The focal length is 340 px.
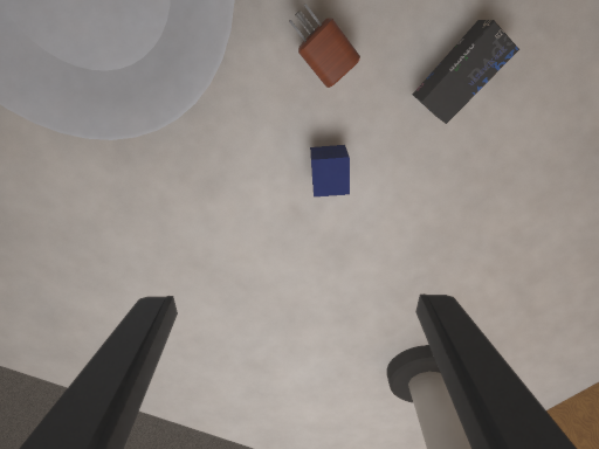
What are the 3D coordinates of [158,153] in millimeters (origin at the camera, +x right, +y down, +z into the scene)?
(-117, -59, 285)

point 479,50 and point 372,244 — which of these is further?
point 372,244

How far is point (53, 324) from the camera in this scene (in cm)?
39.0

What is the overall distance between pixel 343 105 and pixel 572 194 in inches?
8.76

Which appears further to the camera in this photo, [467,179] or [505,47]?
[467,179]

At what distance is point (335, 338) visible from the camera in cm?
40.3

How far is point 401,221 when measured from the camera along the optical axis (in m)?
0.32

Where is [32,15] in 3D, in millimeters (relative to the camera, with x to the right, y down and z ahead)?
(-179, -140, 230)

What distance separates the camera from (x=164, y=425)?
2.10m

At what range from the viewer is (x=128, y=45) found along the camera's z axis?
240mm

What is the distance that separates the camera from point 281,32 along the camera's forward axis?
0.785 ft

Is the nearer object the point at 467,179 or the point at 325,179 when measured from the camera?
the point at 325,179

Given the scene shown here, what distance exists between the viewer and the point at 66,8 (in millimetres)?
228

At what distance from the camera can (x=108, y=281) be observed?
35.7cm

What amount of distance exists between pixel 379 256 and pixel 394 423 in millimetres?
308

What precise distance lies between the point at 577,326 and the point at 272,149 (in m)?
0.40

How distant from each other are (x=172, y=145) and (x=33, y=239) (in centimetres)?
17.7
